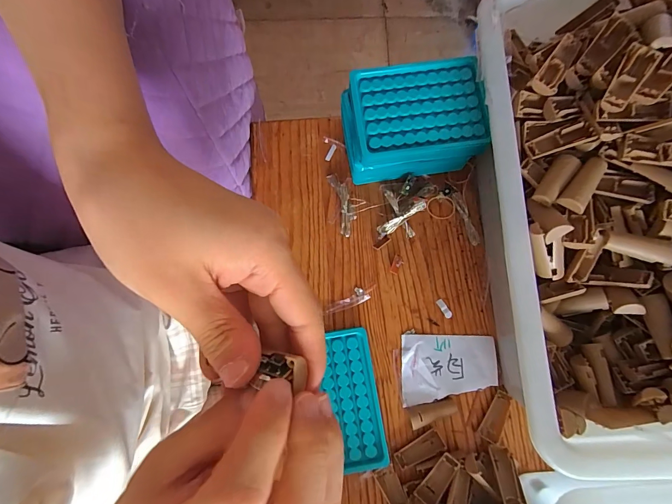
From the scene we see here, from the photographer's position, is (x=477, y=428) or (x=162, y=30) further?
(x=477, y=428)

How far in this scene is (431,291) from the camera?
0.382m

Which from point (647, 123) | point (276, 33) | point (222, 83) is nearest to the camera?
point (647, 123)

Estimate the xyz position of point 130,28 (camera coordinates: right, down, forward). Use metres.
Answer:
(-0.113, -0.124, 0.191)

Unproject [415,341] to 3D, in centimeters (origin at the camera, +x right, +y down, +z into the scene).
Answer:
(8.5, 9.5, 36.8)

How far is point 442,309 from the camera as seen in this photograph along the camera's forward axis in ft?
1.240

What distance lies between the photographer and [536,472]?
0.339 m

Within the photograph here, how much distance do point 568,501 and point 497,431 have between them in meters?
0.101

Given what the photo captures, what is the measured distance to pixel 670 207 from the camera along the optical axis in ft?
0.829

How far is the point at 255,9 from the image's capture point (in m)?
1.078

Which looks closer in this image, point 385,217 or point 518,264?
point 518,264

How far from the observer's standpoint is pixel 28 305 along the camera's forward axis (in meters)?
0.232

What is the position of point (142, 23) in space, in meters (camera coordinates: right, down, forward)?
(-0.111, -0.131, 0.199)

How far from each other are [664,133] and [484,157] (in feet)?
0.458

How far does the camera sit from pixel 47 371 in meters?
0.233

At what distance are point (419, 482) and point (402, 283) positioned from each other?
7.60 inches

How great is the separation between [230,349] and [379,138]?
265 millimetres

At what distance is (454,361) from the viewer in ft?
1.198

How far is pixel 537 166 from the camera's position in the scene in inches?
11.54

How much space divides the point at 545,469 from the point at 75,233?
546mm

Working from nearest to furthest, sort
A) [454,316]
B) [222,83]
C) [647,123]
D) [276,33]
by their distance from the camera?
[647,123]
[222,83]
[454,316]
[276,33]

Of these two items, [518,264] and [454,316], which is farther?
[454,316]

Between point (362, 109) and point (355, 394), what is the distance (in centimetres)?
28.6
